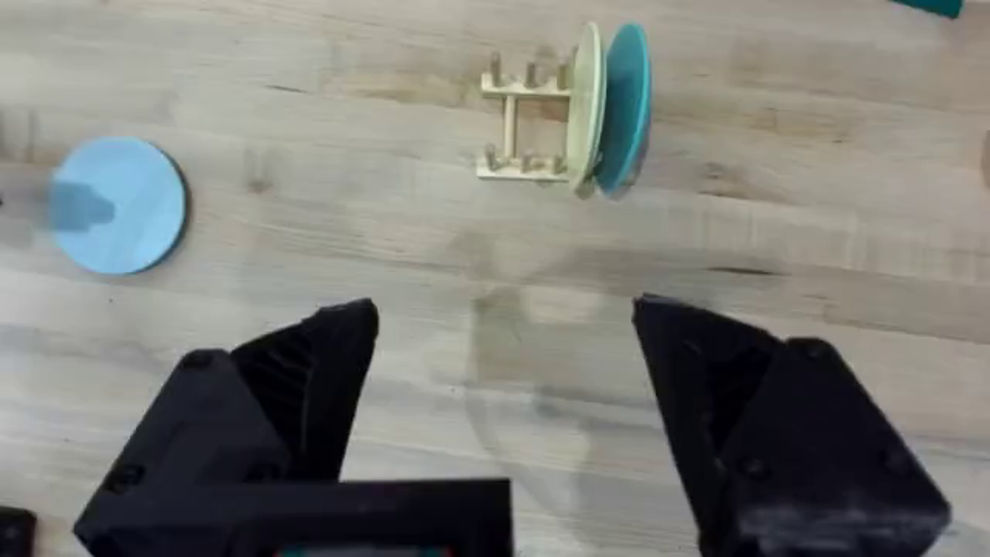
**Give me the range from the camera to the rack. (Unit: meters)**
0.465

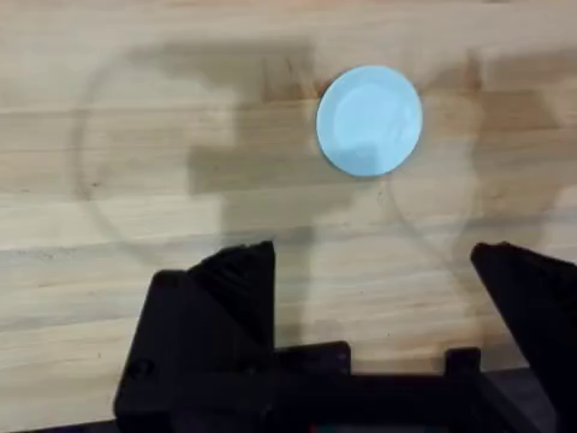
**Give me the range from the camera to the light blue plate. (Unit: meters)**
0.461

